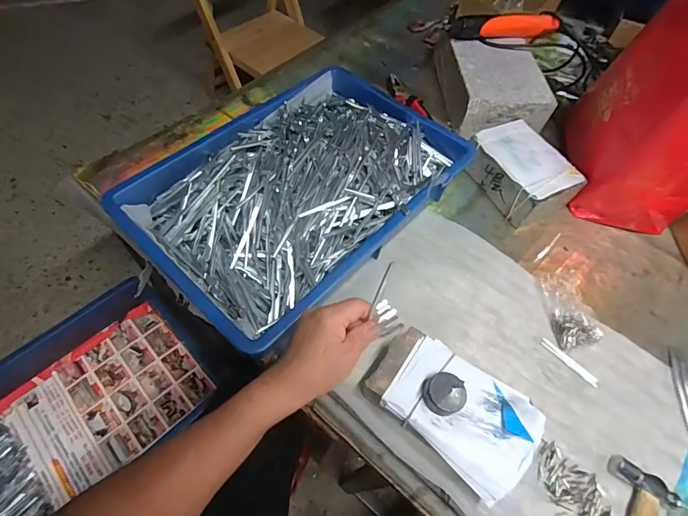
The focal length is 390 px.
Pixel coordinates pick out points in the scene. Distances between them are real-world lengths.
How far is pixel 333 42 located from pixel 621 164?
21.46 inches

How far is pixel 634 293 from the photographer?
54.4cm

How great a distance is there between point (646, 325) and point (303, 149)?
0.502 meters

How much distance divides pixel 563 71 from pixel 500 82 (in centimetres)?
24.3

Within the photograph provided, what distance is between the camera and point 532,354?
0.479m

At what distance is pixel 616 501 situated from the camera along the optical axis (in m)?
0.403

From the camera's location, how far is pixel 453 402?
38.1cm

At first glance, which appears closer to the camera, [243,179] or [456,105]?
[243,179]

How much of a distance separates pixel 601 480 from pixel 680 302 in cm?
27.8

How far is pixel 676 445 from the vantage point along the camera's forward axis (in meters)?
0.440

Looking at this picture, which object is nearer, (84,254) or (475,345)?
(475,345)

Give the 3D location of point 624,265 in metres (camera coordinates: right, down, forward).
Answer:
(0.388, 0.011, 0.560)

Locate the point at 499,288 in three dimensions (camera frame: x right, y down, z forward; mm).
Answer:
(203, 40, 525)

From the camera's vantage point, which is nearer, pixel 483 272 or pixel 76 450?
pixel 483 272

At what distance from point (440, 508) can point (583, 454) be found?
0.550 feet

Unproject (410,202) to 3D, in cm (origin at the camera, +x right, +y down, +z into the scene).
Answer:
(8.2, -7.0, 49.6)

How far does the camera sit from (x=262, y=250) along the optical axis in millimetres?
486

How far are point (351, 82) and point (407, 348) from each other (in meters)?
0.435

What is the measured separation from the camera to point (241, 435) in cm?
30.3

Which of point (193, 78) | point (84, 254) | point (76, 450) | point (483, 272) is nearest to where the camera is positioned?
point (483, 272)

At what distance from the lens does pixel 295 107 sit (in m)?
0.584

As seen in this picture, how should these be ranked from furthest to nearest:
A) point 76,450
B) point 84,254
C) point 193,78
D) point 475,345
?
point 193,78
point 84,254
point 76,450
point 475,345

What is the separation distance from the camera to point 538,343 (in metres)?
0.487
